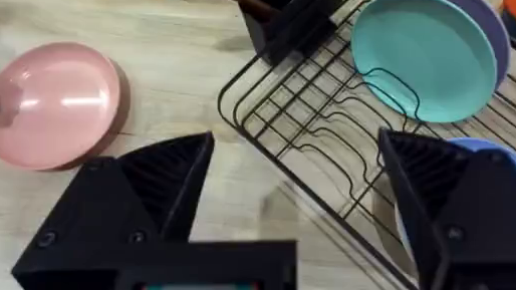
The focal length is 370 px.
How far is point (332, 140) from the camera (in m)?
0.481
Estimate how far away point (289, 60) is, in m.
0.523
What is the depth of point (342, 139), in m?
0.476
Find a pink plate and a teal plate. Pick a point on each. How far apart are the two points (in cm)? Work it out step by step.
Pink plate: pixel (57, 87), depth ≈ 50.3 cm
Teal plate: pixel (419, 40), depth ≈ 42.9 cm
Gap across the image ≈ 47.2 cm
Depth gap = 50.3 − 42.9 = 7.4 cm
Distance = √(gap across the image² + depth gap²) = √(47.2² + 7.4²) = 47.8 cm
